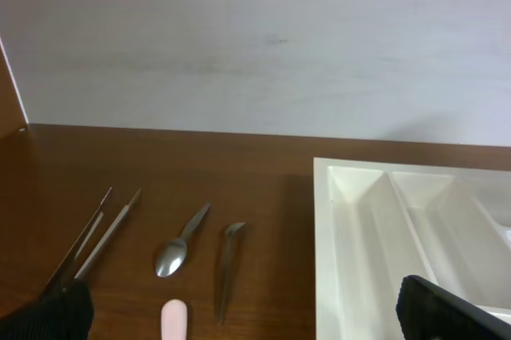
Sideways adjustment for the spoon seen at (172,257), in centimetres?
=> left: 7.7 centimetres
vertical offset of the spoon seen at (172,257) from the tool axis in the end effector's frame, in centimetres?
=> down: 14.7 centimetres
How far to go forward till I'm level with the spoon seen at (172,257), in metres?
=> 0.193 metres
